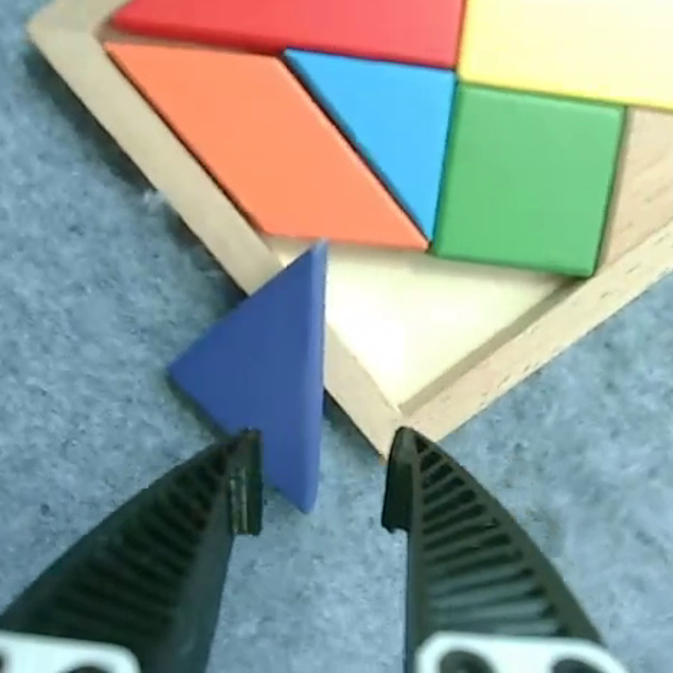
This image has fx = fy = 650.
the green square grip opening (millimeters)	34
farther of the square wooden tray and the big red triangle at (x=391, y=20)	square wooden tray
